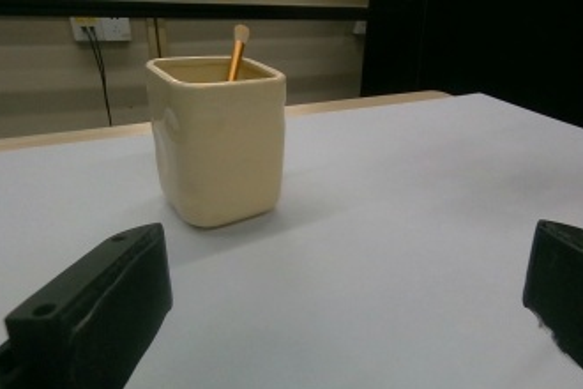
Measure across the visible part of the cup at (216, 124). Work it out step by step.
Real size ≈ 13.6 cm
Endpoints: (216, 57), (216, 225)
Apparent size = 225 - 57 = 168 px
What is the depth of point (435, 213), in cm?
34.2
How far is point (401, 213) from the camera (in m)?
0.337
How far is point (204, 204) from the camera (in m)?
0.274
